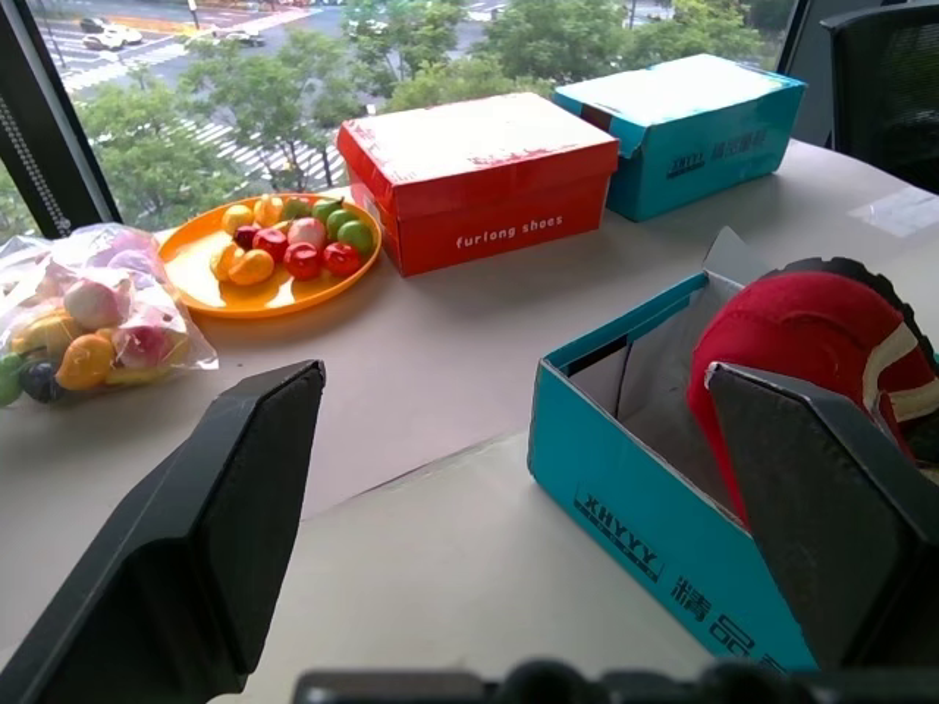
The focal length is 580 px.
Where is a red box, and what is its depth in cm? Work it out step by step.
Pixel: (484, 176)
Endpoints: (366, 201), (616, 139)
Span in the image = sqrt((616 - 366)^2 + (201 - 139)^2) = 258 px
Real span ≈ 22.2 cm
Depth = focal length * real span / span in the image = 580 * 22.2 / 258 = 49.9 cm
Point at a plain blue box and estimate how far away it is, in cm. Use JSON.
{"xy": [690, 119], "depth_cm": 52.5}
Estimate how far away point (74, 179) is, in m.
0.698
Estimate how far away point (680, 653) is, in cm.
26.1
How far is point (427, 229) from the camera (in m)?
0.476
